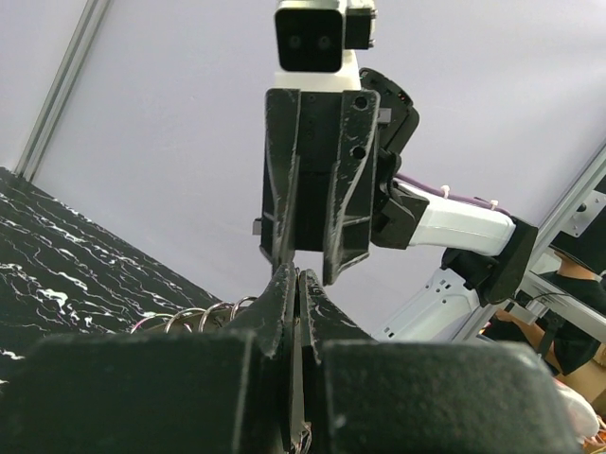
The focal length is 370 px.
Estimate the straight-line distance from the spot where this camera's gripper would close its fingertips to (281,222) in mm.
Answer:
40

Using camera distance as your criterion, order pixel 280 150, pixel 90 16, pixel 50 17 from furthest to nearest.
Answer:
pixel 90 16
pixel 50 17
pixel 280 150

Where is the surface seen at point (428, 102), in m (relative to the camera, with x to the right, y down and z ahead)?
(0.252, -0.260, 0.747)

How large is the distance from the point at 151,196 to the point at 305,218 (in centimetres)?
67.7

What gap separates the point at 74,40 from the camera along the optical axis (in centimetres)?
75.6

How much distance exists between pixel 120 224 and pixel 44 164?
0.223 meters

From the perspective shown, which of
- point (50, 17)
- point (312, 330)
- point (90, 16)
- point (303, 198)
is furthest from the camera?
point (90, 16)

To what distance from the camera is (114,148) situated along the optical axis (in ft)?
2.654

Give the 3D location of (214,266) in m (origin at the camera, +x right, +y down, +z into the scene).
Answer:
(-0.204, 0.081, 0.838)

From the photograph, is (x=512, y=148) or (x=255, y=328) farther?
(x=512, y=148)

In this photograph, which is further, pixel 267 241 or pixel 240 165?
pixel 240 165

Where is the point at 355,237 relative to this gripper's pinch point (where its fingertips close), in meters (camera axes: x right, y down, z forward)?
(0.034, -0.015, 0.081)

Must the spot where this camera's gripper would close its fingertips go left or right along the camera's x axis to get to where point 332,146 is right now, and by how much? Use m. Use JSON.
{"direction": "right", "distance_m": 0.020}

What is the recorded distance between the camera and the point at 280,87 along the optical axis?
24.0 centimetres

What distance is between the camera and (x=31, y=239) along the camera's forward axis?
61.5cm

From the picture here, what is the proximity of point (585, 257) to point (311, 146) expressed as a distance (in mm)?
902

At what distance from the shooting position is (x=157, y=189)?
0.817 metres

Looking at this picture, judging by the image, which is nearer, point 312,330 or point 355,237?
point 312,330

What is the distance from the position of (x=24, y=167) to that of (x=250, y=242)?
532 mm

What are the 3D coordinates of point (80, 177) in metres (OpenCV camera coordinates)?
(-0.504, -0.120, 0.825)

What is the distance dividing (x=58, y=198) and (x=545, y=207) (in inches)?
41.74

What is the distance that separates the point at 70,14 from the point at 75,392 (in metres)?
0.933

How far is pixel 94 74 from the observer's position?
78.2 cm

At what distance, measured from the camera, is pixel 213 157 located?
2.615 feet

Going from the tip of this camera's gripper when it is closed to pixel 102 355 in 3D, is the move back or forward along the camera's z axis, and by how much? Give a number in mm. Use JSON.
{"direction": "back", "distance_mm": 116}

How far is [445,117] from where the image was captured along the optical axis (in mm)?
750

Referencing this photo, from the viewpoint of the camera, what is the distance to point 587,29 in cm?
70.4
